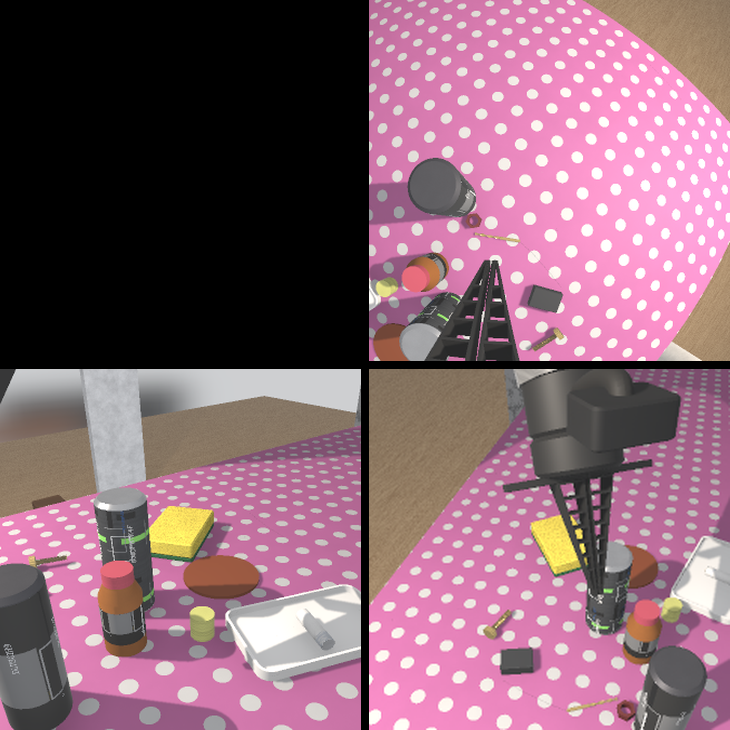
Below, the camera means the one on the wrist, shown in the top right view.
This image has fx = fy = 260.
Q1. Needed: the hand-frame displacement taking the fingertips to the cylinder at (386,286).
A1. You'd move 169 mm to the left, 147 mm down and 102 mm forward.

Q2. does the bottle at (425,272) fall within 70 mm of gripper tips
(Y/N)
A2. N.

Q3. According to the camera on the gripper, do we move up or down to point at the can at (440,189)?
A3. The answer is up.

Q4. Shift the hand to face the bolt at (550,340): how much over and up or down?
A4. Move 60 mm to the right and 227 mm down to align with the bolt at (550,340).

